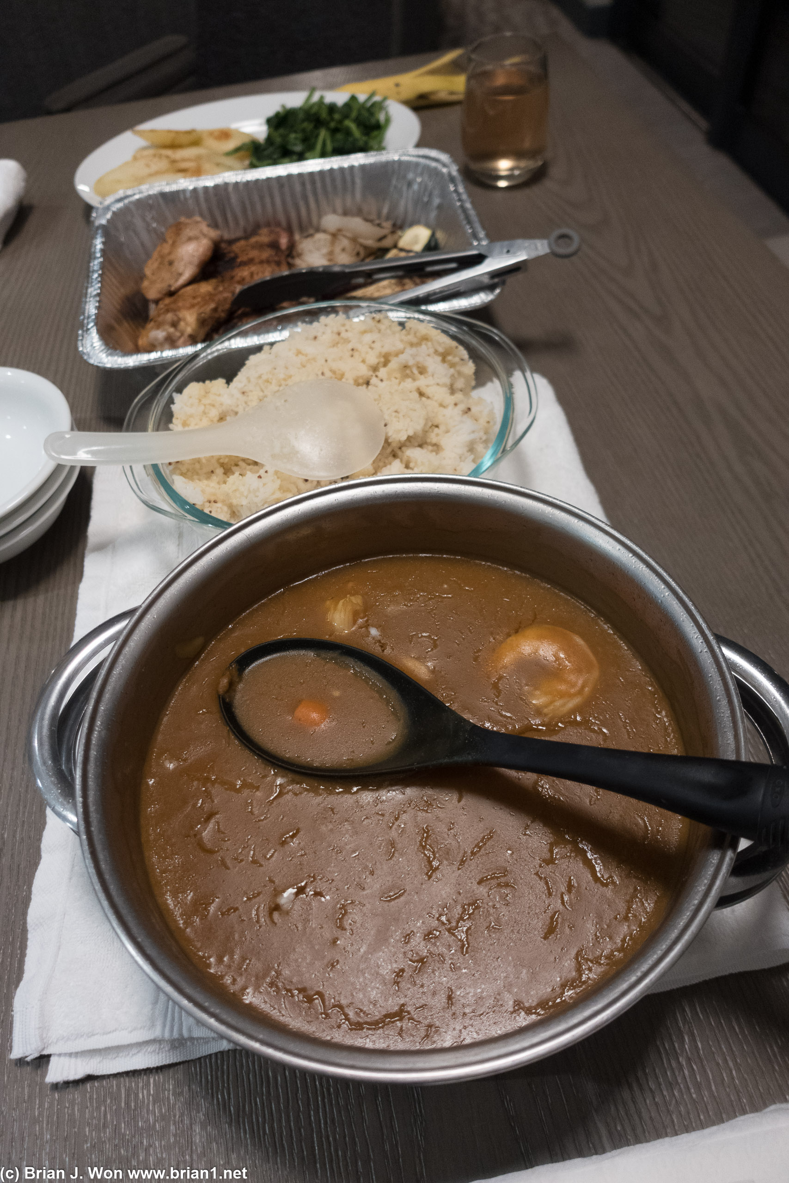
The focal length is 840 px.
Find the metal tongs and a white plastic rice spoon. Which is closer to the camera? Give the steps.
Metal tongs: at (425, 263), depth: about 56.7 cm
White plastic rice spoon: at (254, 434), depth: about 45.7 cm
Depths: 45.7 < 56.7
Closer to the camera: white plastic rice spoon
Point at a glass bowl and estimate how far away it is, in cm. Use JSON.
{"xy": [279, 326], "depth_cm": 53.4}
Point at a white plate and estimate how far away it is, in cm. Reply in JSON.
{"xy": [229, 118], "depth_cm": 76.7}
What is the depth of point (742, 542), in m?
0.483
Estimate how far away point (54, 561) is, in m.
0.491
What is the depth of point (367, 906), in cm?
32.0
